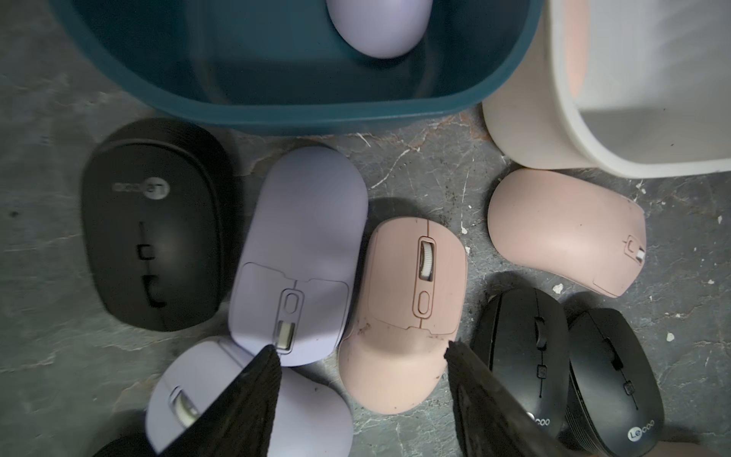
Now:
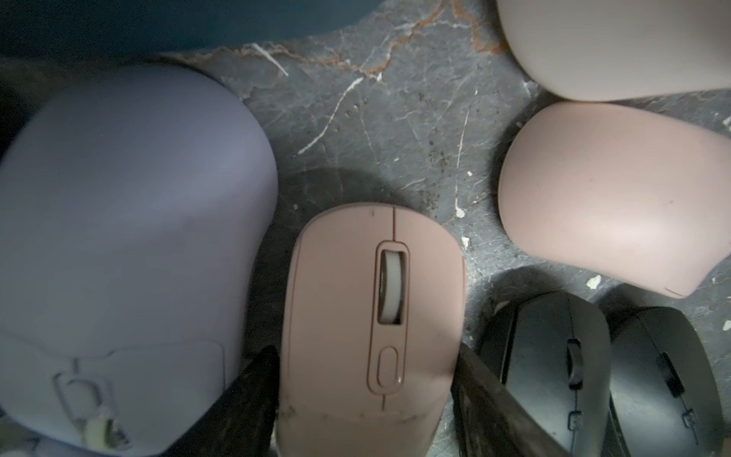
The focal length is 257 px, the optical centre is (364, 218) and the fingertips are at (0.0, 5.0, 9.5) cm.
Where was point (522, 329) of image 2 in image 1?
[504, 307]
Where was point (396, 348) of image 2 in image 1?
[428, 293]
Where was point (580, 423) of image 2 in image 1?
[546, 374]
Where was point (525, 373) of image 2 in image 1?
[507, 336]
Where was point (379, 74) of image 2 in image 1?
[418, 148]
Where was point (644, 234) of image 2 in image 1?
[572, 243]
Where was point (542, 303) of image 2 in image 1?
[518, 291]
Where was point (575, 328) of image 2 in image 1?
[540, 309]
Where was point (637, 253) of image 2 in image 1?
[569, 254]
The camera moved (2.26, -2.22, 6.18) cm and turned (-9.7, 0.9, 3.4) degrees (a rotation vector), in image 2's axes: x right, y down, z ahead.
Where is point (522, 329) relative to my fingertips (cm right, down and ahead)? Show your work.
In image 1: (504, 307)
Lens distortion: small
With the camera's turn undone = (504, 307) rotated by (9.7, -0.9, -3.4) degrees = (497, 252)
Parallax in y = 252 - 329 = -77 px
Pixels from centre = 252 - 218 = 34 px
Depth = (focal length × move down - pixels from centre × move ahead) / parallax = (257 × (-2.22) - 34 × 6.18) / (-77) = (-570.54 - 210.12) / (-77) = -780.66 / (-77) = 10.1 cm
Right of the camera ≈ 6.2 cm
Down from the camera ≈ 4.1 cm
From the fingertips = (right, down, depth) - fingertips = (6.2, 4.1, 10.1) - (0.0, 5.0, 9.5) = (6.2, -0.9, 0.6) cm
Between the fingers? no
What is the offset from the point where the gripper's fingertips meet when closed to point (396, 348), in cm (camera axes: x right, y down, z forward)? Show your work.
In image 1: (428, 293)
Lens distortion: small
With the camera's turn undone = (428, 293) rotated by (9.7, -0.9, -3.4) degrees = (425, 244)
Parallax in y = 244 - 348 = -104 px
Pixels from centre = 244 - 218 = 26 px
Depth = (focal length × move down - pixels from centre × move ahead) / parallax = (257 × (-2.22) - 26 × 6.18) / (-104) = (-570.54 - 160.68) / (-104) = -731.22 / (-104) = 7.0 cm
Right of the camera ≈ 0.9 cm
Down from the camera ≈ 3.4 cm
From the fingertips = (right, down, depth) - fingertips = (0.9, 3.4, 7.0) - (0.0, 5.0, 9.5) = (0.9, -1.6, -2.5) cm
Between the fingers? no
